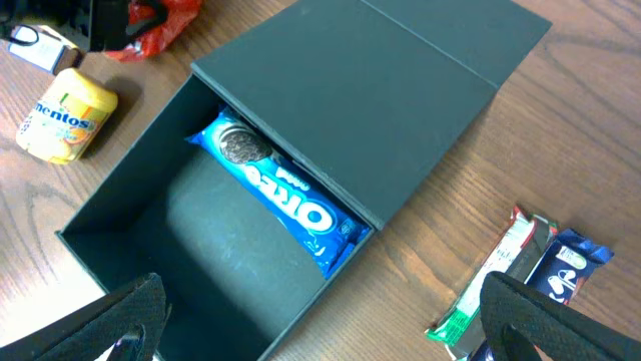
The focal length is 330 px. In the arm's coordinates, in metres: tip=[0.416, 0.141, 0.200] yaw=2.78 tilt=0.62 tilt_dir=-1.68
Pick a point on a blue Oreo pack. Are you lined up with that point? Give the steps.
Blue Oreo pack: pixel (326, 230)
Where the gripper would land if lowered vertically: (352, 262)
Gap right in the picture ≈ -0.026 m
Gap up in the picture ≈ 0.022 m
Picture right, in the arm's axes = (cos(yaw), sin(yaw)) = (cos(2.78), sin(2.78)) = (-0.935, 0.354)
Picture up, in the arm's axes = (-sin(yaw), cos(yaw)) = (-0.354, -0.935)
Move = gap right × picture right + gap up × picture up = -0.026 × (-0.935, 0.354) + 0.022 × (-0.354, -0.935) = (0.017, -0.030) m
Goal = tip + move = (0.416, 0.141) + (0.017, -0.030) = (0.433, 0.111) m
Length of the move = √(0.017² + (-0.030)²) = 0.034 m
Lined up (within 0.02 m)? 0.034 ≥ 0.02, so no
